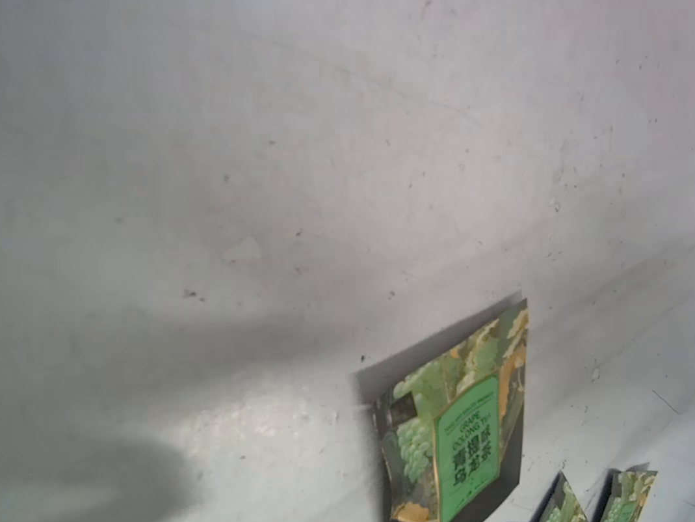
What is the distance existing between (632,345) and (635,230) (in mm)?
72

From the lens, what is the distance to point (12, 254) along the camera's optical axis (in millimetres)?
74

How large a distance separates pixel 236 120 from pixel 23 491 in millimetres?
79

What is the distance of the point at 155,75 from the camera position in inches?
3.25

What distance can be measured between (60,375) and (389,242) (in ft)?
0.268

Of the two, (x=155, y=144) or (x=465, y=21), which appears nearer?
(x=155, y=144)

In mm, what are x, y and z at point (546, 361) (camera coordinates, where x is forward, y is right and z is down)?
(193, 89, 43)

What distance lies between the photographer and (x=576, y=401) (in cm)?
22.1

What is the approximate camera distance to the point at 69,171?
0.077 m

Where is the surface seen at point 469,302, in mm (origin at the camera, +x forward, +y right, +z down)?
(151, 43, 14)

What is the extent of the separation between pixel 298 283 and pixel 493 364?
9.2cm

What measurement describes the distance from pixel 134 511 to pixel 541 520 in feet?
0.694

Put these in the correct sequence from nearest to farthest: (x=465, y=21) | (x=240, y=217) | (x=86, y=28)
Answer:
(x=86, y=28) < (x=240, y=217) < (x=465, y=21)

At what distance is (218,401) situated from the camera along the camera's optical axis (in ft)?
0.334

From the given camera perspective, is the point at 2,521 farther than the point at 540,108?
No

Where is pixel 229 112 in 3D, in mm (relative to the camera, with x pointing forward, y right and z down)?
(91, -24, -28)

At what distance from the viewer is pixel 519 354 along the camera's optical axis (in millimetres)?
173

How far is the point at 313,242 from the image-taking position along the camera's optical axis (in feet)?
0.356

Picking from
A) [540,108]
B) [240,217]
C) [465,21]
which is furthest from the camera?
[540,108]

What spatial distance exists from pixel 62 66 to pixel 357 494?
0.421 feet

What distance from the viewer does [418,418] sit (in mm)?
141

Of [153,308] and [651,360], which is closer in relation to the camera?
[153,308]

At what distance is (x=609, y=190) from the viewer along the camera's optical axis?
0.193m
